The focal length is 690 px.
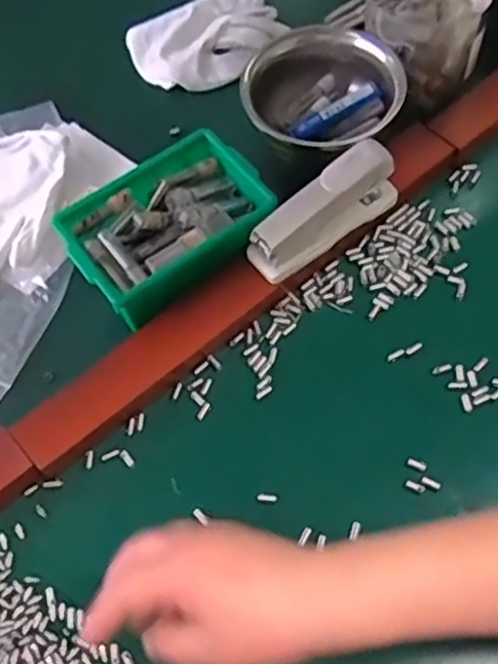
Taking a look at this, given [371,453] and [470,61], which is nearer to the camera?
[371,453]

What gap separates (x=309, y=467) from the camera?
0.47 m

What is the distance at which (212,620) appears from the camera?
12.66 inches

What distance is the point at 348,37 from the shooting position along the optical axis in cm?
57.4

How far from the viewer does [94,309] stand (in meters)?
0.54

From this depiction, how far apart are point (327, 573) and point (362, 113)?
392 millimetres

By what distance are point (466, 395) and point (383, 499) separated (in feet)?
0.32

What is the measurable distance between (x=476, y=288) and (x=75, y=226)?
307 mm

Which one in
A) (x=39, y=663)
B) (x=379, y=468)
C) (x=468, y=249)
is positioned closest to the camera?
(x=39, y=663)

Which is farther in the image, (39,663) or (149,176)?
(149,176)

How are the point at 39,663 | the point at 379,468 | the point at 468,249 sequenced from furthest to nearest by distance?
the point at 468,249 → the point at 379,468 → the point at 39,663

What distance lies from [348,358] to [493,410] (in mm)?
109

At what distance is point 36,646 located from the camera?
0.42 meters

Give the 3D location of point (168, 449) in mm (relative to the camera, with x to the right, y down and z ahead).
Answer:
(-56, 83, 483)

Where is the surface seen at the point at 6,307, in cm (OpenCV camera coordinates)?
(-18.8, -1.8, 54.7)

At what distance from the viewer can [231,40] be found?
648 millimetres

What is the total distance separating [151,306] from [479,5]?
1.255 feet

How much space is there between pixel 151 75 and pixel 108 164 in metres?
0.10

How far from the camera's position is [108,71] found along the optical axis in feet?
3.02

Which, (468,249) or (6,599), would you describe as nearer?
(6,599)

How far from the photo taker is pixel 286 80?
0.61 meters

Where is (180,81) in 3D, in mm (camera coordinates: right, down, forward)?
(-62, -226, 643)

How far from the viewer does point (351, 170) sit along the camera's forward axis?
1.635 feet
